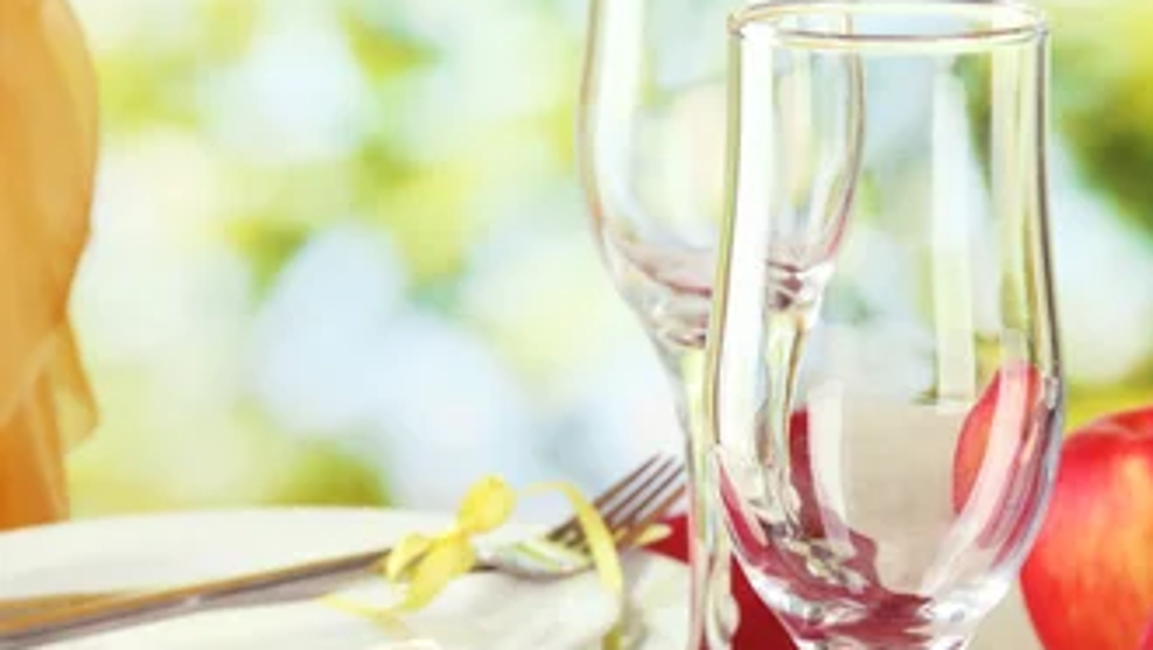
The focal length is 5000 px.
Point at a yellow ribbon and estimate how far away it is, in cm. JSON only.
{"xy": [462, 550], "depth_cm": 114.9}
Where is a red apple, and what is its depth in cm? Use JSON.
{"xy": [1151, 525], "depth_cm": 114.6}
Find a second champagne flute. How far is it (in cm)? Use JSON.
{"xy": [892, 449], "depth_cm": 81.6}
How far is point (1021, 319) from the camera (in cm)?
82.0
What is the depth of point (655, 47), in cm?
102.7
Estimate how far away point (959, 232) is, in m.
0.82
